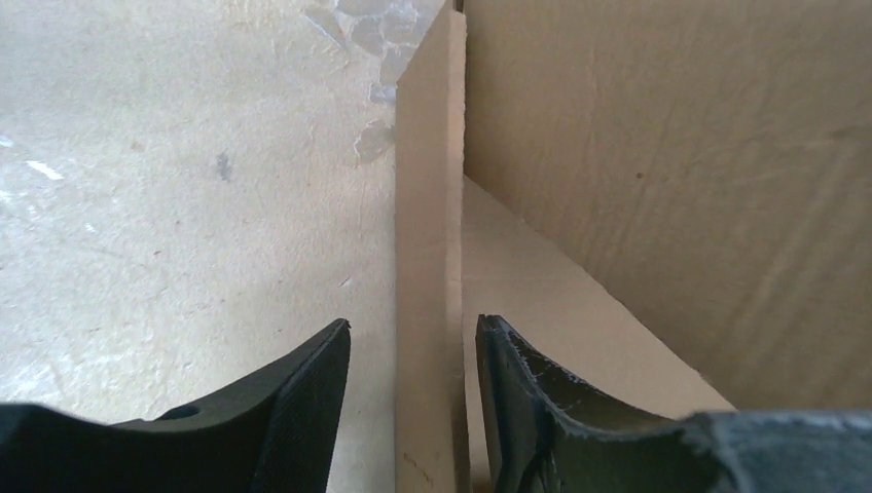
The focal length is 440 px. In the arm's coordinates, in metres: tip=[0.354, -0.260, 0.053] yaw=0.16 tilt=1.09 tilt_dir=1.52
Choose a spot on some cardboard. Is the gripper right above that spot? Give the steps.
Cardboard: at (431, 411)
Going straight down, the gripper lands at: (419, 322)
Offset right in the image ≈ 0.004 m
Offset up in the image ≈ -0.028 m
Image right, in the arm's axes = (cos(yaw), sin(yaw)) = (cos(0.16), sin(0.16)) = (0.987, 0.159)
Image up, in the arm's axes = (-sin(yaw), cos(yaw)) = (-0.159, 0.987)
Move = offset right × image right + offset up × image up = 0.004 × (0.987, 0.159) + (-0.028) × (-0.159, 0.987) = (0.008, -0.027) m
New position = tip + move = (0.354, -0.260) + (0.008, -0.027) = (0.362, -0.287) m
Distance to move = √(0.008² + (-0.027)²) = 0.028 m
Lined up (within 0.02 m)? 0.028 ≥ 0.02, so no
